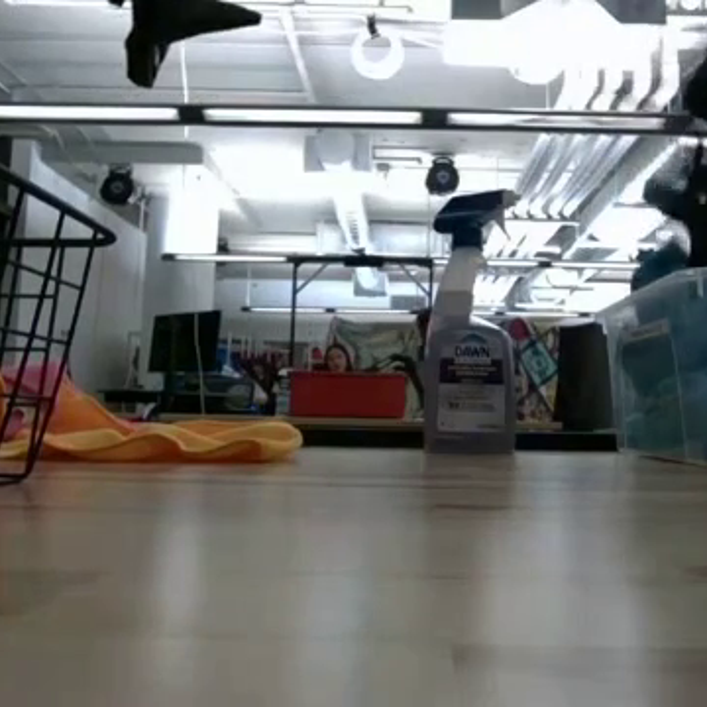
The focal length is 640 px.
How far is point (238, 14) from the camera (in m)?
0.49
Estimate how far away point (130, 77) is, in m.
0.51
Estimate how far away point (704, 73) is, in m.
0.57
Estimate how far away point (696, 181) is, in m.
0.60
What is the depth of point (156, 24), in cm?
48.5
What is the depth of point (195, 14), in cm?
48.3
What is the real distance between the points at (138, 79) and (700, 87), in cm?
48.2
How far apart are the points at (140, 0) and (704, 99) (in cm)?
47.6
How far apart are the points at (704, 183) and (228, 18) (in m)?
0.44
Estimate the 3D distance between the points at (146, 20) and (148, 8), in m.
0.008
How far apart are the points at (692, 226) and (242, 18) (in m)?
0.40
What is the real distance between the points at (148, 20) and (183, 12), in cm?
2.8
